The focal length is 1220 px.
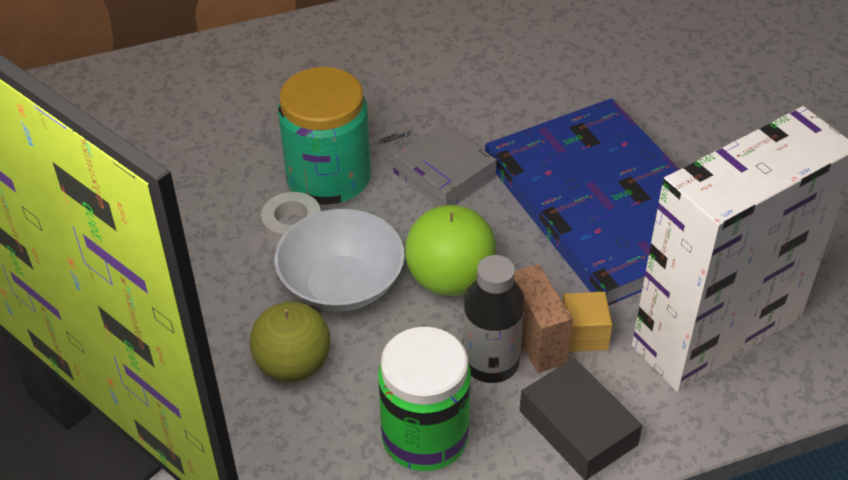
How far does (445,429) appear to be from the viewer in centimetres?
95.1

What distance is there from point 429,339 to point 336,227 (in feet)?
0.768

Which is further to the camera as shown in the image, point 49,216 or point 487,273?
point 487,273

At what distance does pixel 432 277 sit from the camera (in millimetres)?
1079

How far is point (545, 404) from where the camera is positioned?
100.3cm

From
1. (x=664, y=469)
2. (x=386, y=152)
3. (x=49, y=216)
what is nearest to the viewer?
(x=49, y=216)

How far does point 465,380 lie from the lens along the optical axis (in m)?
0.944

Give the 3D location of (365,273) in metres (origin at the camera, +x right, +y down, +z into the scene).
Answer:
(-0.055, 0.031, 1.136)

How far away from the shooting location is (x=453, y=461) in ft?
3.258

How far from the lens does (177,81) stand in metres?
1.334

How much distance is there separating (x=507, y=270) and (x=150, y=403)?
0.327 metres

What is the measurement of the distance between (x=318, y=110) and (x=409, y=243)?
0.153 metres

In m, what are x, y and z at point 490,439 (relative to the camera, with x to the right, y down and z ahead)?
(0.055, 0.166, 1.015)

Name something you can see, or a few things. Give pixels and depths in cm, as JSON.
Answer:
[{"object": "bottle", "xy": [493, 321], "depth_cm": 99.3}, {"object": "block", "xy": [580, 418], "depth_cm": 99.3}]

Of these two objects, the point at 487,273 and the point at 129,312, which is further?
the point at 487,273

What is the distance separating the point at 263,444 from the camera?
1014mm

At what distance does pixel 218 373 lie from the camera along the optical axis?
1.064m

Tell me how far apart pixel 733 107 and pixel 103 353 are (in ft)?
2.537
